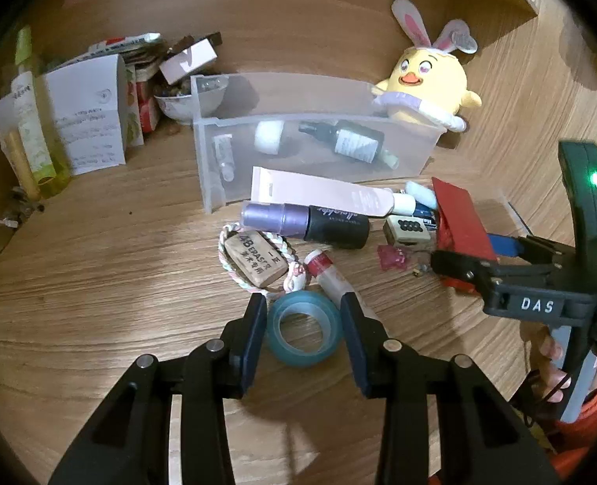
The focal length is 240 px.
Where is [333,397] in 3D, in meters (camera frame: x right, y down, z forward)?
(0.018, 0.083, 0.109)

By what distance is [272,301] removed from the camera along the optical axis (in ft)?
0.456

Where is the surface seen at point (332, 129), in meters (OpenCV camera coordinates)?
(0.026, -0.087, 0.170)

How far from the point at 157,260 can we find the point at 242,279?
0.211 feet

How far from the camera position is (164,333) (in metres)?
0.118

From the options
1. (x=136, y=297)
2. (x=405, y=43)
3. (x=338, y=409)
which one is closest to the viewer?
(x=338, y=409)

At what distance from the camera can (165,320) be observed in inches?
4.82

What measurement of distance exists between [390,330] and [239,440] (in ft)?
0.359

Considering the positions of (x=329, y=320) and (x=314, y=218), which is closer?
(x=329, y=320)

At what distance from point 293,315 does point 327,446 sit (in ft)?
0.261

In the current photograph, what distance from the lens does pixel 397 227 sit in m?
0.177

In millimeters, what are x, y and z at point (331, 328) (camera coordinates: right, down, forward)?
(17, 44, 117)

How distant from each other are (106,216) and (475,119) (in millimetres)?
554

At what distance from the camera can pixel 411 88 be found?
0.296m

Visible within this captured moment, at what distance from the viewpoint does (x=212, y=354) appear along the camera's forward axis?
71 millimetres

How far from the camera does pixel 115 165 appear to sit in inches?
8.30

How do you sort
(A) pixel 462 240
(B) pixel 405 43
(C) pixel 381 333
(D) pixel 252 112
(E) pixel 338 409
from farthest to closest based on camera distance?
(B) pixel 405 43 > (D) pixel 252 112 > (A) pixel 462 240 > (E) pixel 338 409 > (C) pixel 381 333

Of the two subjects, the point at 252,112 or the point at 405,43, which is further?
the point at 405,43

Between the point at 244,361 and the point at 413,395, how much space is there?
0.174ft

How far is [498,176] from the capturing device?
0.301 meters

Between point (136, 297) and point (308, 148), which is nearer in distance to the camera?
point (136, 297)

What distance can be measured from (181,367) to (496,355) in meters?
0.209

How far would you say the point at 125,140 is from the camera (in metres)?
0.212
